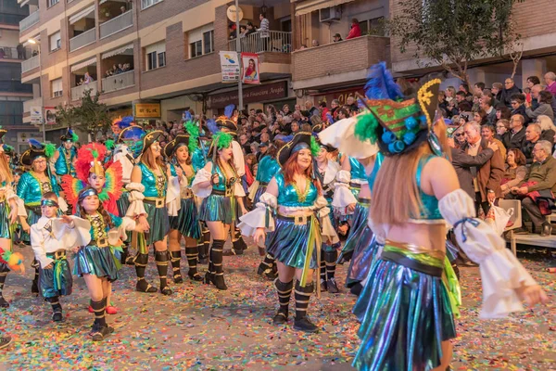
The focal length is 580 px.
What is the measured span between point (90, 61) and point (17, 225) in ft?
100

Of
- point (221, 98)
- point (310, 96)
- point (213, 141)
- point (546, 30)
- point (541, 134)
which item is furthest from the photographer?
point (221, 98)

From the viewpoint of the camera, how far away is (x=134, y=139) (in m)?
8.00

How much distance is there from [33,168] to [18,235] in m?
3.46

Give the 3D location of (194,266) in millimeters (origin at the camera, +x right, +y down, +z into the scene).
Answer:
(-1229, 1188, 8547)

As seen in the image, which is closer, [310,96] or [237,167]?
[237,167]

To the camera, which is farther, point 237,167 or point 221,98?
point 221,98

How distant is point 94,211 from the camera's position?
626cm

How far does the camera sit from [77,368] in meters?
5.16

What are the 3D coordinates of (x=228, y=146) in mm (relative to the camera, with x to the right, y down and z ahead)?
(-670, -532, 7883)

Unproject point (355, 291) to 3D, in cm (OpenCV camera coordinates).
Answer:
(64, 88, 484)

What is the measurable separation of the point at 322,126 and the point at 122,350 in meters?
4.03

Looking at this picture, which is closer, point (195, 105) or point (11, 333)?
point (11, 333)

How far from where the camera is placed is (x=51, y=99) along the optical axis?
1682 inches

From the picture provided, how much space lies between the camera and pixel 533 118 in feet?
33.4

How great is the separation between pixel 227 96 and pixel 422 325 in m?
22.8

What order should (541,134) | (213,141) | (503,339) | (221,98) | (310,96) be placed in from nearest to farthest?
(503,339)
(213,141)
(541,134)
(310,96)
(221,98)

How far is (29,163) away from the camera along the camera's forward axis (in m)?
8.35

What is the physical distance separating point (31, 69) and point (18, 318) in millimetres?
44025

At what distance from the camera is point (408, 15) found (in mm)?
15891

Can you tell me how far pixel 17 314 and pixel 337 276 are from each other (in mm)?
4227

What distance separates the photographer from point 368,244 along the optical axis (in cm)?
525

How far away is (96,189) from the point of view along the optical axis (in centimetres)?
639
